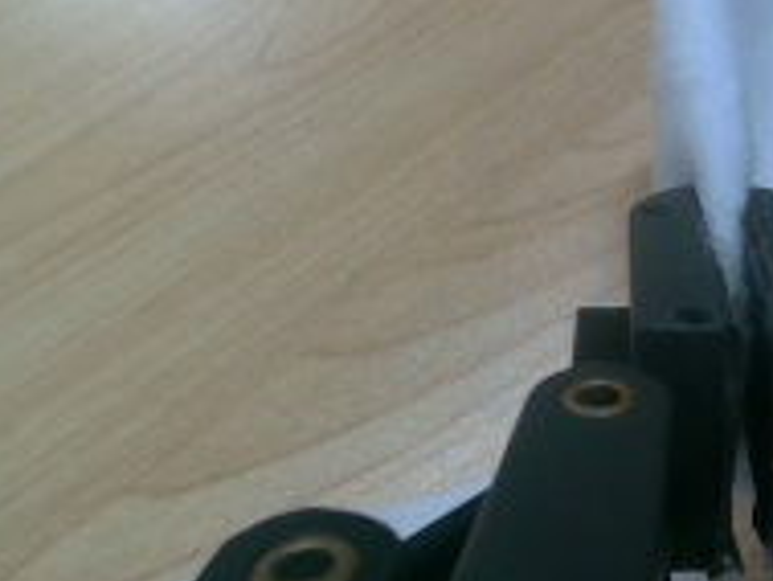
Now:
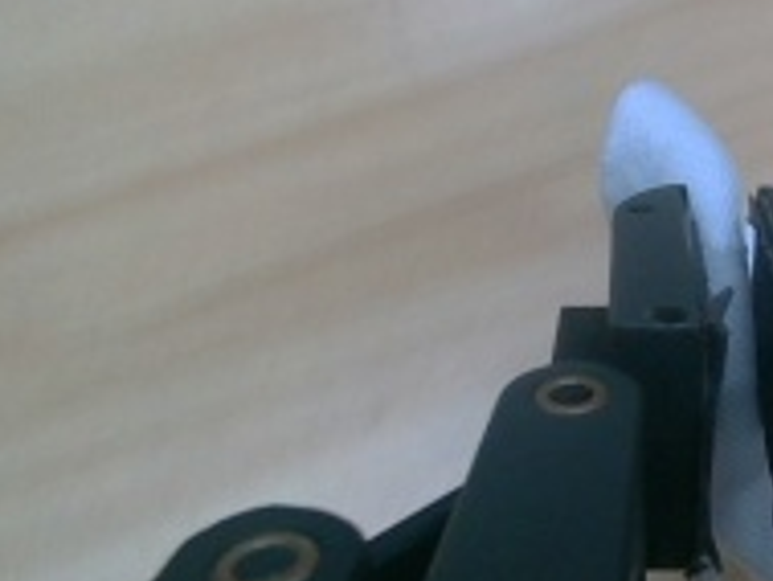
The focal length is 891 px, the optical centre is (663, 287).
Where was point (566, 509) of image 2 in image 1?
on the gripper
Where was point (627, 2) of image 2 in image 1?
out of view
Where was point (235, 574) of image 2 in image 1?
on the gripper
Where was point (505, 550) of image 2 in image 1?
on the gripper
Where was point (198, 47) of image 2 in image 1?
out of view
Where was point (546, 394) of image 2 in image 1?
on the gripper
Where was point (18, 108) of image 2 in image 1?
out of view
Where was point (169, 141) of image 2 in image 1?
out of view
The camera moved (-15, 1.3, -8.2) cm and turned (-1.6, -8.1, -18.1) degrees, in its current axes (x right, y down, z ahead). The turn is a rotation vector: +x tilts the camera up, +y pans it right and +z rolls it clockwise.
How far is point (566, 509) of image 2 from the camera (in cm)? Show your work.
Match in image 1: it moves with the camera, so can't triangulate
Estimated depth ≈ 6.3 cm
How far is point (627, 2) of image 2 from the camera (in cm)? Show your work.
Match in image 1: out of view, so can't triangulate
Estimated depth ≈ 23.4 cm
